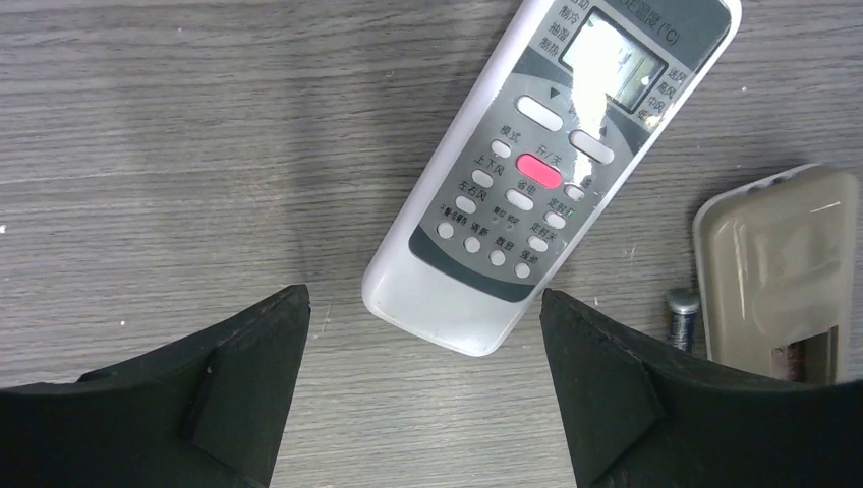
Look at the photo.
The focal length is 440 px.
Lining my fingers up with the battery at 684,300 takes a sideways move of 101 mm right.
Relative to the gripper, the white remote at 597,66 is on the right.
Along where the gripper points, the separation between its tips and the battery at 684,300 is 10 mm.
